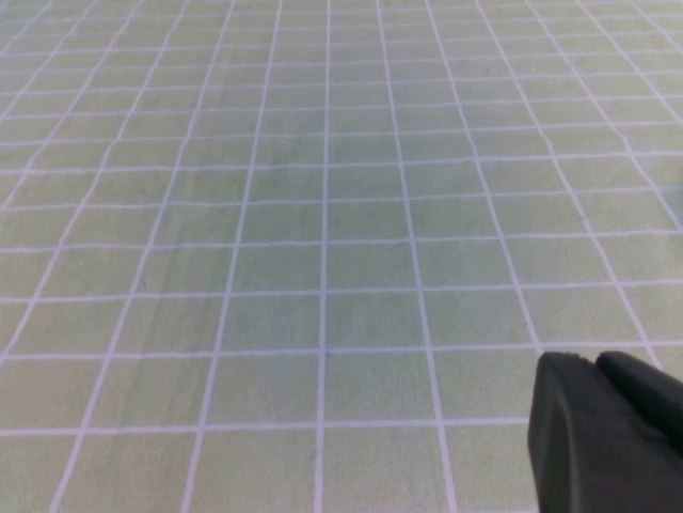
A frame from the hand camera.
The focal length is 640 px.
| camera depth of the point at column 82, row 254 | 37.3 centimeters |
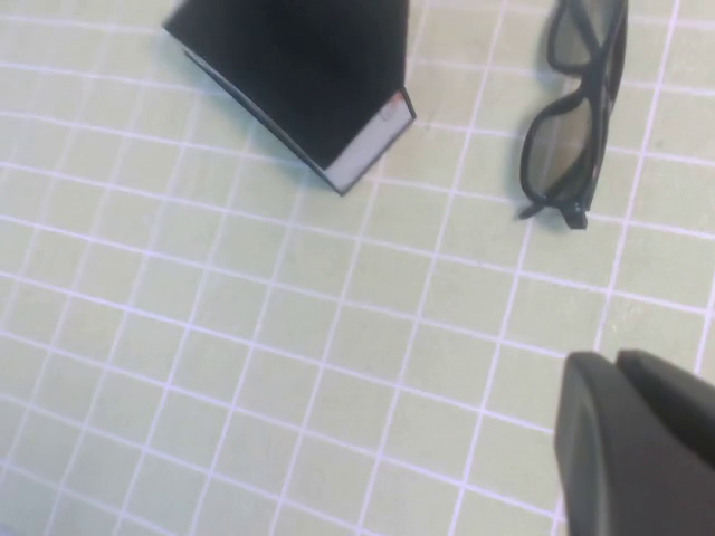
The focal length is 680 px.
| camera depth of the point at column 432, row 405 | 39.7 centimeters |
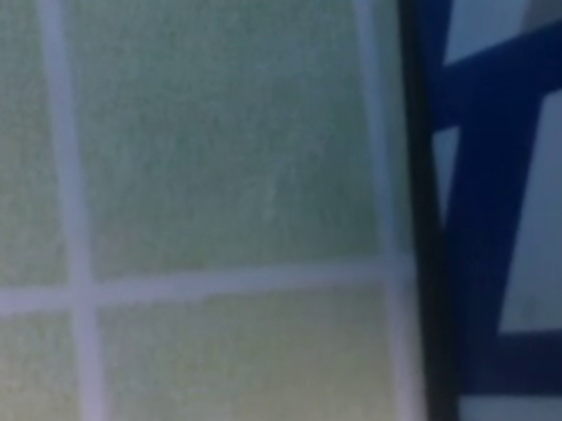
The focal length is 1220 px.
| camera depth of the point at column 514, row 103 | 12.9 centimeters |
